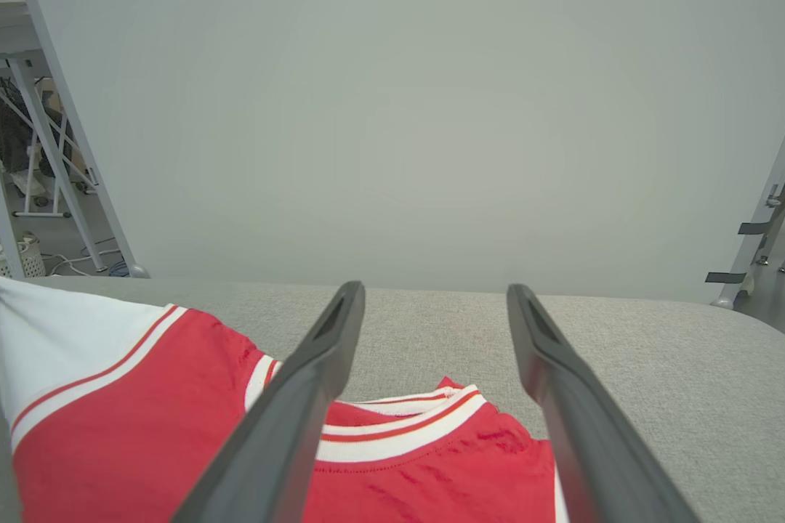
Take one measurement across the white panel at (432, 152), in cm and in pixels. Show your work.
Real size ~ 115.0 cm
Edges: (93, 152), (778, 152)
Apparent size = 778 - 93 = 685 px
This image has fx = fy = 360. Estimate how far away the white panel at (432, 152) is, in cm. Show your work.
Depth = focal length * real size / apparent size = 360 * 115.0 / 685 = 60.4 cm
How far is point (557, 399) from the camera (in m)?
0.073
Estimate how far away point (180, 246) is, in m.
0.718
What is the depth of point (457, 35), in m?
0.489
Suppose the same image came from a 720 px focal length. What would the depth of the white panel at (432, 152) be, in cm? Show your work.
Depth = focal length * real size / apparent size = 720 * 115.0 / 685 = 120.9 cm
